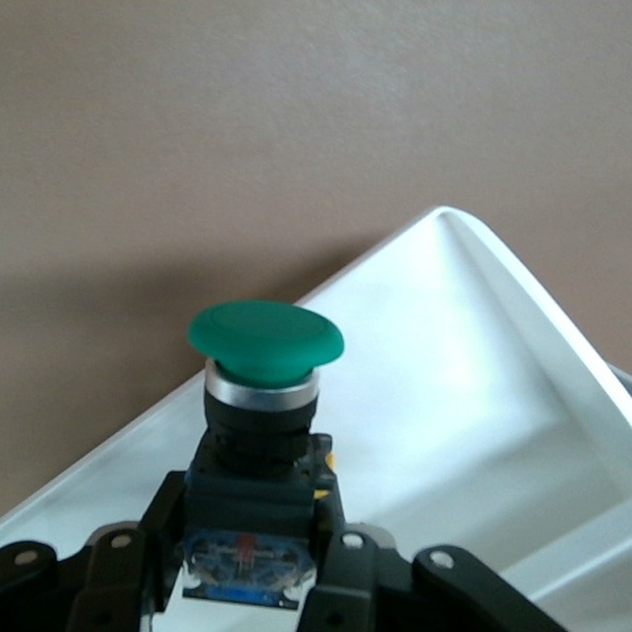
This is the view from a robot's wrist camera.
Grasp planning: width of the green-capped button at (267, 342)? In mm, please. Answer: 37 millimetres
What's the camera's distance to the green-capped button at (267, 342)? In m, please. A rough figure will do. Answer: 0.12 metres
